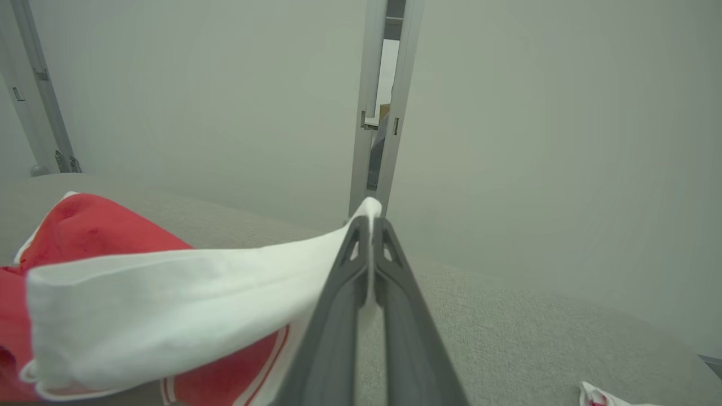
**Depth ordering question: pixel x=622, y=141 in front of pixel x=611, y=267 relative to the camera?
1. No
2. Yes**
2.

**Judging by depth only, is pixel x=252, y=135 nearer to the viewer than pixel x=648, y=52?
1. No
2. Yes**
1.

**how about pixel x=329, y=201, is it farther than 100 cm from the camera
1. No
2. Yes**
1.

